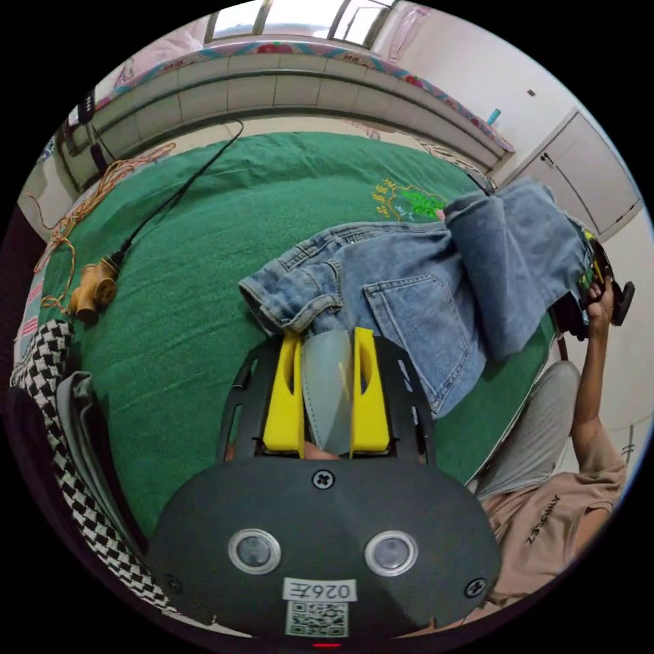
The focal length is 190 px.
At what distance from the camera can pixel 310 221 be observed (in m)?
0.288

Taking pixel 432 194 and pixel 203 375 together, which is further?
pixel 432 194

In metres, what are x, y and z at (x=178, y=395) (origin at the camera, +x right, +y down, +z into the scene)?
(-0.183, 0.075, 0.183)

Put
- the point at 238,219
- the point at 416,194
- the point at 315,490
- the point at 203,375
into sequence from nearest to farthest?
the point at 315,490 → the point at 203,375 → the point at 238,219 → the point at 416,194

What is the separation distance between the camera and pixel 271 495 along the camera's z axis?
4.1cm

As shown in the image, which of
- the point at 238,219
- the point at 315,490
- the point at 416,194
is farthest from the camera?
the point at 416,194

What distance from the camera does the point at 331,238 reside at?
0.839 ft

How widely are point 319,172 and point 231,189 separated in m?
0.193

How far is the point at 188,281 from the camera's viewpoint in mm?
218

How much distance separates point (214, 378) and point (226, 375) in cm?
1.5

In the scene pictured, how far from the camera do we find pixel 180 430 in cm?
17.2

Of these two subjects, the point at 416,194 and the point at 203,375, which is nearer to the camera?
the point at 203,375

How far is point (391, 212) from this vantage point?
34.3 cm

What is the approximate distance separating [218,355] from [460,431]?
1.257ft

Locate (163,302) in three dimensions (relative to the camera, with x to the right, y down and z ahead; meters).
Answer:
(-0.231, -0.044, 0.204)

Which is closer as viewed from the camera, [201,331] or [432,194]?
[201,331]

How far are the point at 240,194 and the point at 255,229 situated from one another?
0.378 ft

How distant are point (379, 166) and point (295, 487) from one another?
1.971 ft

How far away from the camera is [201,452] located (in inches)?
6.74

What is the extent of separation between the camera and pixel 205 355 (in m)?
0.202

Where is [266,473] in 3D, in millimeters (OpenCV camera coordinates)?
(-19, 42, 47)

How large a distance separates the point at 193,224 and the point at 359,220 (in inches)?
11.57

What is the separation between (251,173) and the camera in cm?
29.2
